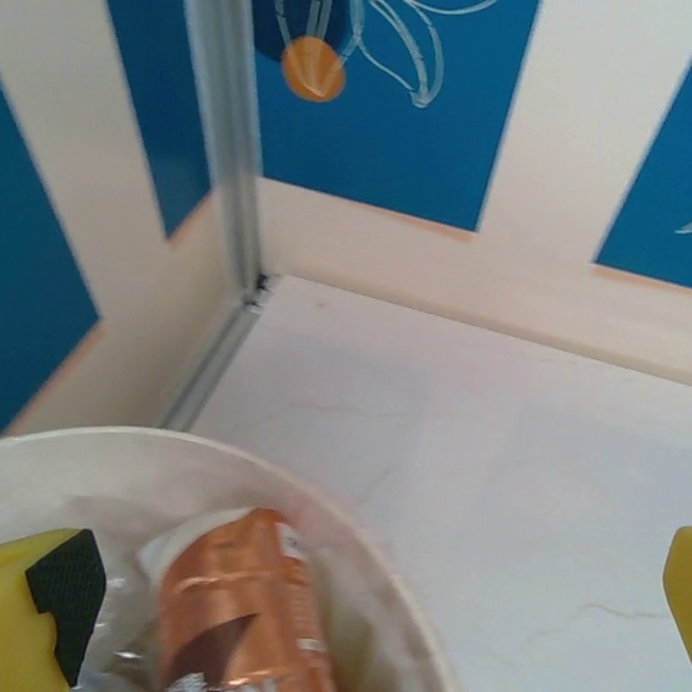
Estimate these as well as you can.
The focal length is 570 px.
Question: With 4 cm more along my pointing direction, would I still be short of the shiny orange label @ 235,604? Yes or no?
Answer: Yes.

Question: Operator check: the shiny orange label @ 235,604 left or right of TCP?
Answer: Left for the shiny orange label @ 235,604.

